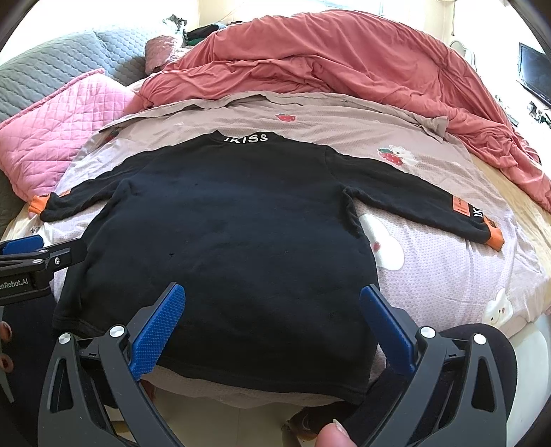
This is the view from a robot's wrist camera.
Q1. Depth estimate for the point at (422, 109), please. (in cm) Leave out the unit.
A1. 53.8

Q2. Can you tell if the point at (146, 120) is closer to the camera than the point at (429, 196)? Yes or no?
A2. No.

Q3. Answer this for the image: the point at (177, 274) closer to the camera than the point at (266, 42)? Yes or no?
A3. Yes.

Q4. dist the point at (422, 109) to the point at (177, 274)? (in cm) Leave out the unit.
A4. 81.9

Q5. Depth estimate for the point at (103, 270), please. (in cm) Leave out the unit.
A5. 21.5

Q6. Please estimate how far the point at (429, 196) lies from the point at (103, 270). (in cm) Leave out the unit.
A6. 53.0

